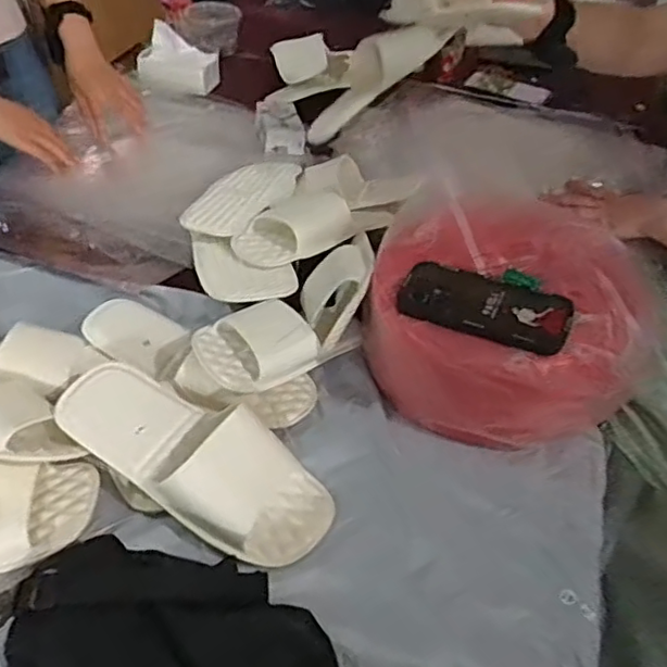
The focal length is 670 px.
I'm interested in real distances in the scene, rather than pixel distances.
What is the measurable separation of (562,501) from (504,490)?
0.194 ft

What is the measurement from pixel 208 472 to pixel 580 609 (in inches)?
13.29

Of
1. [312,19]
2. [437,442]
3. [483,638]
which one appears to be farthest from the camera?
[312,19]

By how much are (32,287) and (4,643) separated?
469 mm

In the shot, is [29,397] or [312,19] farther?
[312,19]

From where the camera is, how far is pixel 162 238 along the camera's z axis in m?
0.927

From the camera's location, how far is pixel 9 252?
915mm

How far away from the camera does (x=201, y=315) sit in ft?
2.736

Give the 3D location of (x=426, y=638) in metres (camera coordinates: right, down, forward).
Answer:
(0.073, 0.241, 0.532)

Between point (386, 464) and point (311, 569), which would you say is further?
point (386, 464)

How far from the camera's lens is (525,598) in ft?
1.899

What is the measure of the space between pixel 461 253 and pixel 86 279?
0.471 m

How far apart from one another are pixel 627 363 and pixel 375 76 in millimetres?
528

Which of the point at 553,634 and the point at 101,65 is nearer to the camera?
the point at 553,634

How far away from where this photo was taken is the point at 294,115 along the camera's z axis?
3.765ft

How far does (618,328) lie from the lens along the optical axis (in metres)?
0.624

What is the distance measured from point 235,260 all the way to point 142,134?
0.448m

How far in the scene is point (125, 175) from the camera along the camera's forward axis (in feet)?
3.429

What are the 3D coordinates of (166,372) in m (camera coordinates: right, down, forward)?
(-0.182, 0.042, 0.737)

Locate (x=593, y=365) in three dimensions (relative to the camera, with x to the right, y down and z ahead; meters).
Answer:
(0.236, 0.029, 0.612)

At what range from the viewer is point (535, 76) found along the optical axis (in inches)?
50.05

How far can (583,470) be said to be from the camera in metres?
0.683

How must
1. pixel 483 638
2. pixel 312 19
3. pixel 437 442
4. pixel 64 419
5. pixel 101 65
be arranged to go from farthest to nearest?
pixel 312 19 → pixel 101 65 → pixel 437 442 → pixel 64 419 → pixel 483 638
